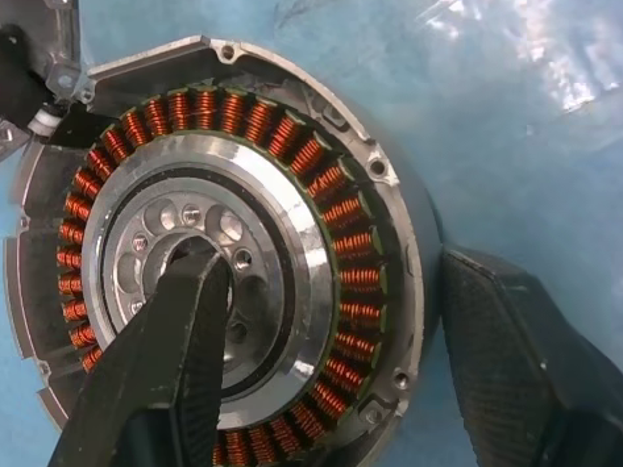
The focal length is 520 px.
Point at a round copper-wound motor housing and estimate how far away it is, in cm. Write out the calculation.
Pixel: (228, 151)
Edge pixels: (27, 152), (411, 390)
Apparent size = √((411 − 27)² + (390 − 152)²) = 452 px
Actual size ≈ 9.3 cm
Depth = focal length × actual size ÷ apparent size = 520 × 9.3 ÷ 452 = 10.7 cm
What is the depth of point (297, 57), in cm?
10.9
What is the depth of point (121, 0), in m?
0.125
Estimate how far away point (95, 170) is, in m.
0.113
